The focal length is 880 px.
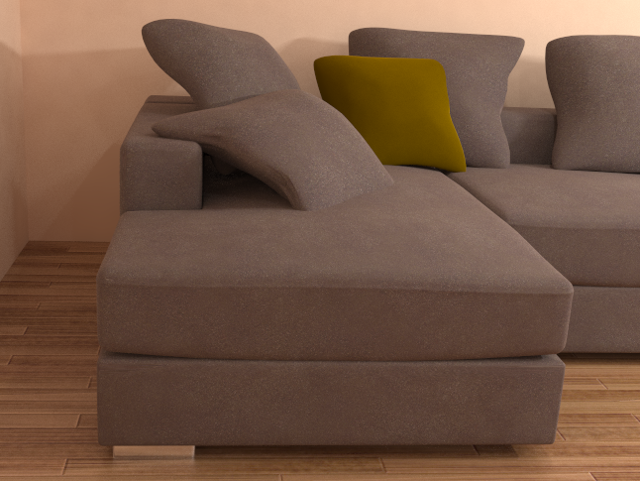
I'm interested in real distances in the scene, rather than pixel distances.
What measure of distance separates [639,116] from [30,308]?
259 centimetres

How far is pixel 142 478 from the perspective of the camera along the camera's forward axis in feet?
7.49

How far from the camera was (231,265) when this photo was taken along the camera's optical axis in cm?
227

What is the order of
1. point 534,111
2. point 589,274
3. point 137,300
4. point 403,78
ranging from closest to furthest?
point 137,300 < point 589,274 < point 403,78 < point 534,111

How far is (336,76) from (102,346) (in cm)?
175

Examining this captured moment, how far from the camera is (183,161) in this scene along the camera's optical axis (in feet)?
9.14

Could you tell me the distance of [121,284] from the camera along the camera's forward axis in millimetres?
2203

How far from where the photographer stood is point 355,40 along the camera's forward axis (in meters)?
3.96

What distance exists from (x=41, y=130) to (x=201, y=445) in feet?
7.26

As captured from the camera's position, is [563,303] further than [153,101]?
No

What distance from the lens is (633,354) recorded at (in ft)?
10.8

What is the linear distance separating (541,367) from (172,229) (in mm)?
1098

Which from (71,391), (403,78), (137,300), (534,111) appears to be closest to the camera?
(137,300)

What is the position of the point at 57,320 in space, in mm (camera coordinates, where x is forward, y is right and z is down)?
(3286, -990, 303)

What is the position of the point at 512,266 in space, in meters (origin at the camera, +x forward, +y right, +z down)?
(2.42, 0.53, 0.07)

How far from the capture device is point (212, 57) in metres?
3.27

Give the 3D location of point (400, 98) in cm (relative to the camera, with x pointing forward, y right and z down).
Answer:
(356, 33, -57)

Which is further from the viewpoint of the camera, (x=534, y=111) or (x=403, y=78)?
(x=534, y=111)

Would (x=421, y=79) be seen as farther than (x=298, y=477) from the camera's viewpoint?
Yes

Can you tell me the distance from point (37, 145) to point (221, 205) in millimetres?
1672

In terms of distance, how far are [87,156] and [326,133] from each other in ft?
5.48

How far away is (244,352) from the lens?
2295 millimetres

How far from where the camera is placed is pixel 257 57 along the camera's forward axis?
3440 millimetres
